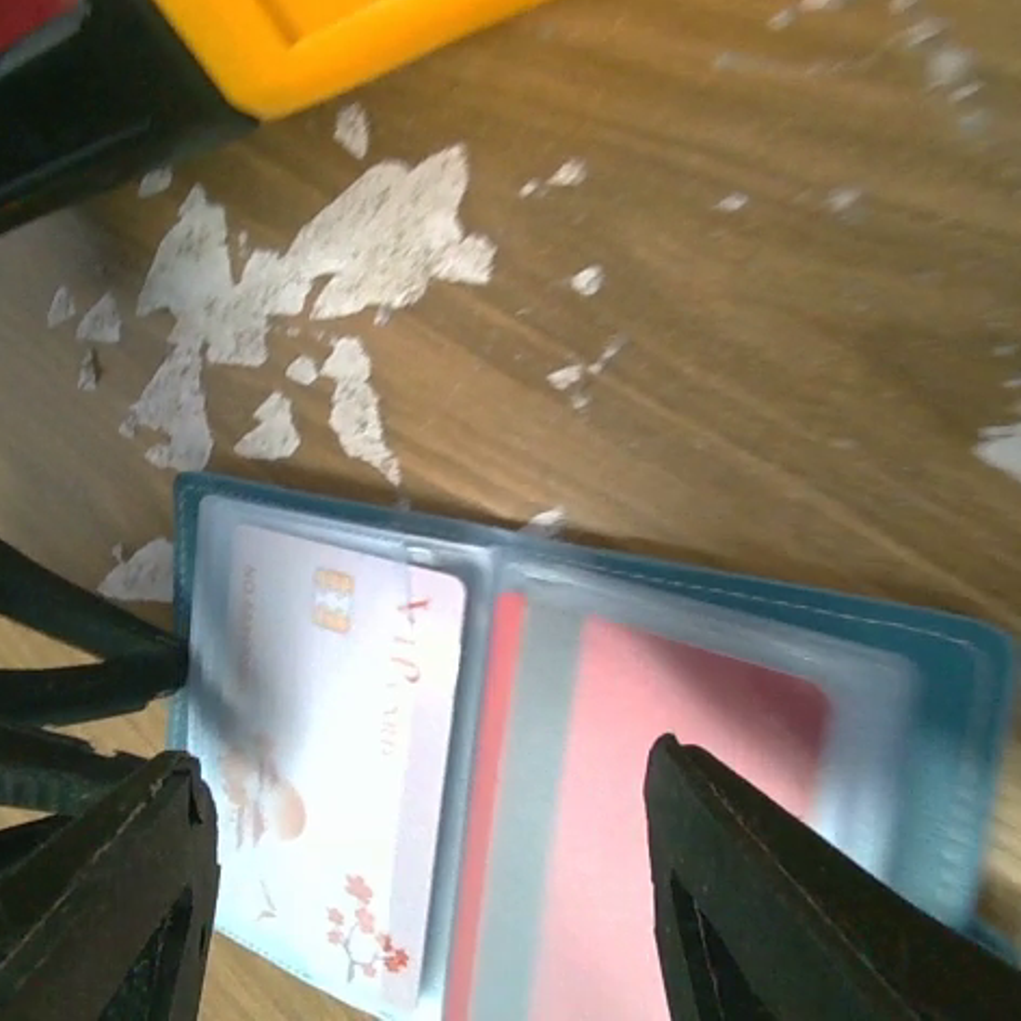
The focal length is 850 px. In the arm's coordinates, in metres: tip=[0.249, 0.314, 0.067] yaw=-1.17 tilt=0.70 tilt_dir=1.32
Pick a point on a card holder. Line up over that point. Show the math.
Card holder: pixel (907, 686)
Spot straight below the gripper: (584, 703)
Gap right in the image ≈ 0.043 m
Gap up in the image ≈ 0.008 m
Image right, in the arm's axes = (cos(yaw), sin(yaw)) = (cos(-1.17), sin(-1.17)) = (0.390, -0.921)
Image up, in the arm's axes = (-sin(yaw), cos(yaw)) = (0.921, 0.390)
Move = gap right × image right + gap up × image up = 0.043 × (0.390, -0.921) + 0.008 × (0.921, 0.390) = (0.024, -0.036) m
Target = tip + move = (0.249, 0.314) + (0.024, -0.036) = (0.273, 0.278) m
Distance to move = √(0.024² + (-0.036)²) = 0.043 m
Lined up already (within 0.02 m)? 0.043 ≥ 0.02, so no
